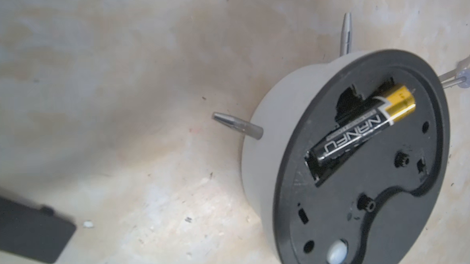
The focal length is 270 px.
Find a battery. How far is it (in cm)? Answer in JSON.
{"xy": [389, 105], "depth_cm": 11.5}
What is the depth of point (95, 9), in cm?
10.0
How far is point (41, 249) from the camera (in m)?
0.108
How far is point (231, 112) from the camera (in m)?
0.138
